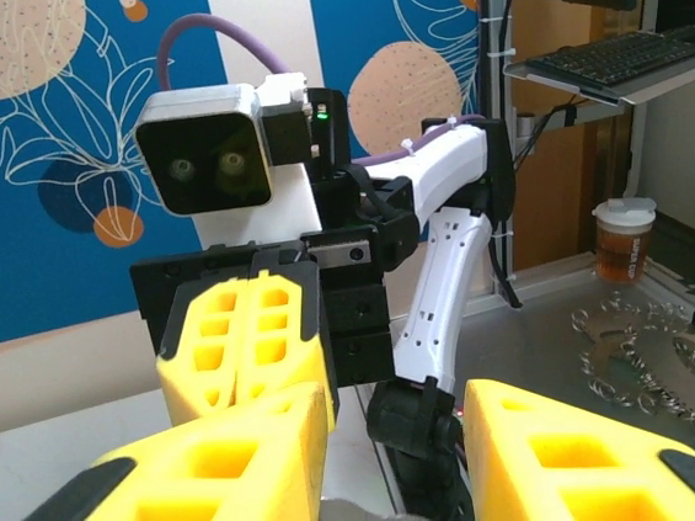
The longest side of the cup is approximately six inches.
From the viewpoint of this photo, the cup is thirty-one inches away.
